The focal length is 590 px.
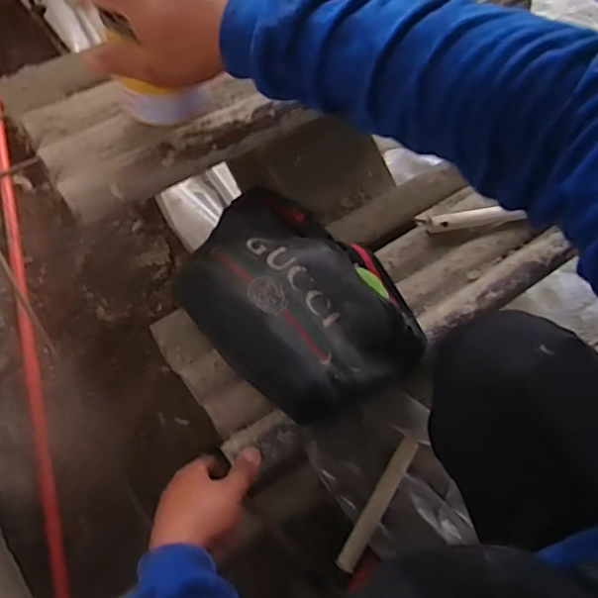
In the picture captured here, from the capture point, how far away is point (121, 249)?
1.01 meters

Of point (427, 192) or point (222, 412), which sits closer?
point (222, 412)

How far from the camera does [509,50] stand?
1.088 feet

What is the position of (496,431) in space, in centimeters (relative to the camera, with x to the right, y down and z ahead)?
(18.5, 12.4, 55.1)

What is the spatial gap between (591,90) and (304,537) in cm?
63.7

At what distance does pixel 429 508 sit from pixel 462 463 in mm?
254

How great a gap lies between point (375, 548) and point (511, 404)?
1.173 feet

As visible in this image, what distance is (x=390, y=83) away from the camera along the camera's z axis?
0.38 m

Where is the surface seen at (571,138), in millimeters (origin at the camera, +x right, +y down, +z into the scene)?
(147, -86, 316)

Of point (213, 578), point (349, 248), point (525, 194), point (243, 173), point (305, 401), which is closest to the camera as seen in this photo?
point (525, 194)

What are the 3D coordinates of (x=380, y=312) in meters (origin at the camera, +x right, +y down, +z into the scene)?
(0.084, 0.014, 0.607)

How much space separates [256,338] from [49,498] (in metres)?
0.49

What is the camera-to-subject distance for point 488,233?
0.73m

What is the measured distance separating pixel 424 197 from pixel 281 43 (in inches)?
15.79

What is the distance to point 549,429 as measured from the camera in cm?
51.6

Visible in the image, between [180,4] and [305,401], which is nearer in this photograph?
[180,4]

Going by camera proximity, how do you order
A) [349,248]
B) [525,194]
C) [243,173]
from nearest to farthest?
[525,194] → [349,248] → [243,173]

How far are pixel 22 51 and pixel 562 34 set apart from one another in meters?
1.21

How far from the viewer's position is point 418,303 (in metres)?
0.69

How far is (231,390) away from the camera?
2.069 feet

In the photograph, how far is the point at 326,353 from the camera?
583 millimetres

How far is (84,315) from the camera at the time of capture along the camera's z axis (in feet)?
3.21

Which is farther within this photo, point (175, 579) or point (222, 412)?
point (222, 412)
